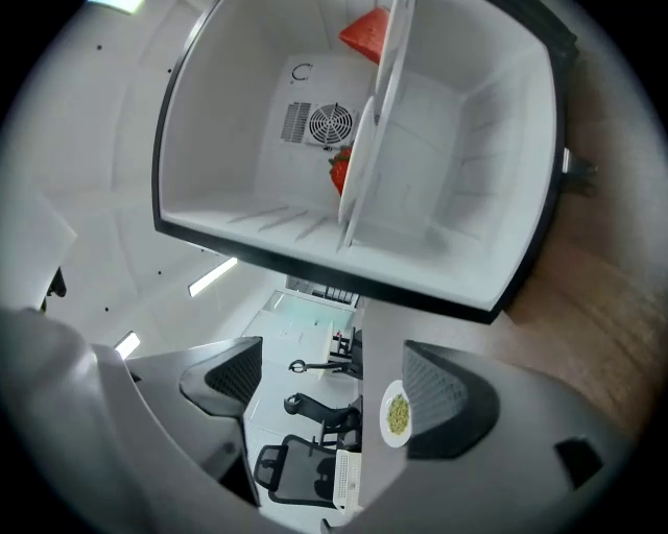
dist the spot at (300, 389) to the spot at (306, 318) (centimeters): 163.7
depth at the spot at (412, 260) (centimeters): 17.2
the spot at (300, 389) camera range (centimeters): 211.4
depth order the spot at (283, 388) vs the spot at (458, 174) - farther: spot at (283, 388)
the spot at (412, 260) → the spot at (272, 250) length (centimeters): 15.2
